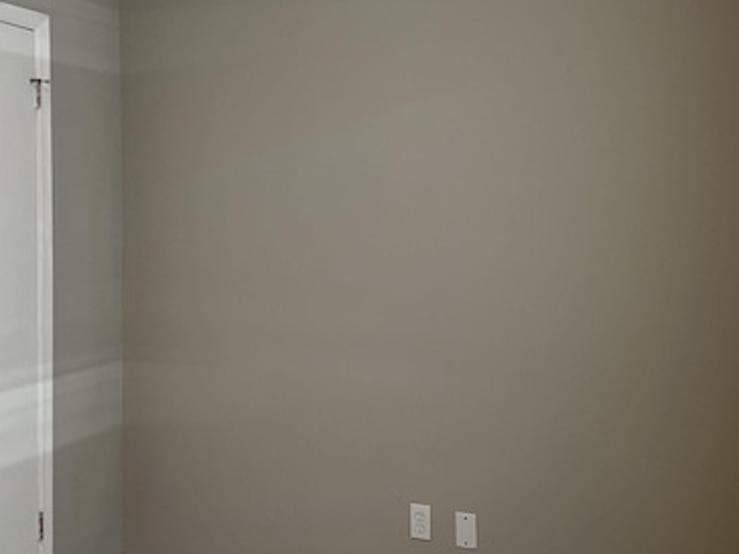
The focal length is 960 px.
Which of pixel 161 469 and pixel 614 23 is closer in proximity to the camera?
pixel 614 23

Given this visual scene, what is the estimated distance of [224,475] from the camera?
3.67 m

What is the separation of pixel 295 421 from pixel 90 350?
2.72ft

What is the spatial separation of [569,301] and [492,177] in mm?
472

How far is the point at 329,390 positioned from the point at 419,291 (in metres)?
0.50

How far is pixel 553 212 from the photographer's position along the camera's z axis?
3165 millimetres

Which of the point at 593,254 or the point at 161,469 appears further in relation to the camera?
the point at 161,469

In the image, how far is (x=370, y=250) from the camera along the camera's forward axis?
3402mm

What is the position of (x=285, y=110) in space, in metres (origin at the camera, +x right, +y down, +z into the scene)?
(-0.31, -0.61, 3.49)

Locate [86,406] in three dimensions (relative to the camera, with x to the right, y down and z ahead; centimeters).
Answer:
(-107, 49, 360)

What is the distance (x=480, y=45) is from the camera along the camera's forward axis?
3.22 meters

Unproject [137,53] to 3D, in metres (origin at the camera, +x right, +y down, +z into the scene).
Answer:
(-0.92, -0.88, 3.70)

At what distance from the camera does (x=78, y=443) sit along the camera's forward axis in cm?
357

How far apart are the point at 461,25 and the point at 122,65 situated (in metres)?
1.38

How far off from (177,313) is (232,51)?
1027 millimetres

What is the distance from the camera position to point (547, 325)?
3198 millimetres

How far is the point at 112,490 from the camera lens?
12.4ft

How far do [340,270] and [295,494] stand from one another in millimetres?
843

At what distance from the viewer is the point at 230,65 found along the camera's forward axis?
11.7 ft

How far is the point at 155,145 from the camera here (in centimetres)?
369
